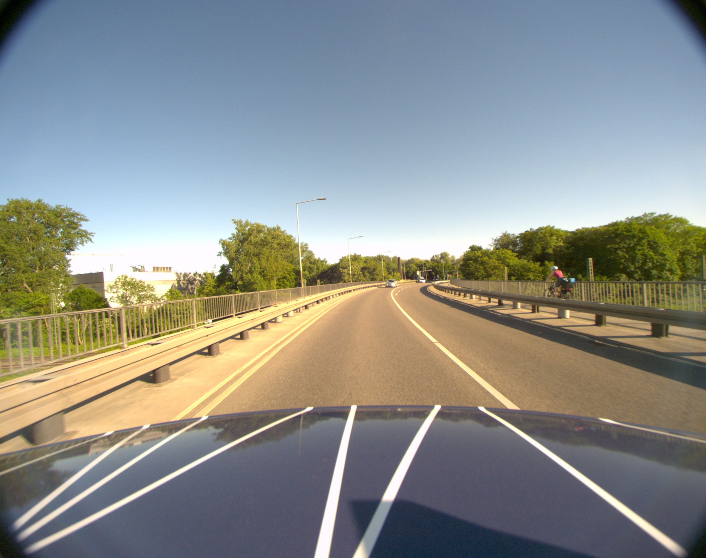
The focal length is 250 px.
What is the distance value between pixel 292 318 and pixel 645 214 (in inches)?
4274

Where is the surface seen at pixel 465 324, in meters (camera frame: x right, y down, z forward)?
(3.94, 1.53, 8.81)

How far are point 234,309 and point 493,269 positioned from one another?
7287 cm

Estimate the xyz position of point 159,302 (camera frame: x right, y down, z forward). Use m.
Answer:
(-43.62, 4.63, 55.50)

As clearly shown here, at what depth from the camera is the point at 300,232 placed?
21927mm

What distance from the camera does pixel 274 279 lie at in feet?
221

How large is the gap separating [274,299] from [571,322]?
46.2 feet

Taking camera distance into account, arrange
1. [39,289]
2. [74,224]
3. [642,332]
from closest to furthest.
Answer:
[642,332] → [39,289] → [74,224]

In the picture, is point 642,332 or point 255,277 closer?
point 642,332

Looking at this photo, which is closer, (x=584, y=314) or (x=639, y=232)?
(x=584, y=314)

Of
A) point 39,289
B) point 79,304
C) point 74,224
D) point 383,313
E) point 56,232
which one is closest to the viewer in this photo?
point 383,313

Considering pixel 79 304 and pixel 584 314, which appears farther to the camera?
pixel 79 304

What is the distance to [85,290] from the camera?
5424 cm

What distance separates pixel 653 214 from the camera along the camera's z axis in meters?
71.8

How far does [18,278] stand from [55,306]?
8755 millimetres

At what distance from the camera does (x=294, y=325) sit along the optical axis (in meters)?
8.94

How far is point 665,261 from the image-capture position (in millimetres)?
62589

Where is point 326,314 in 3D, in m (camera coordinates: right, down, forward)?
(-1.37, 1.61, 12.21)

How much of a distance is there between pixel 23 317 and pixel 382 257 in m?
79.3

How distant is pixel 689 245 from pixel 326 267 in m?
109

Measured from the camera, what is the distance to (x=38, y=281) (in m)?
56.1

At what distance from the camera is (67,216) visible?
70350 millimetres

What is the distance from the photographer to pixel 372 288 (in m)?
40.6
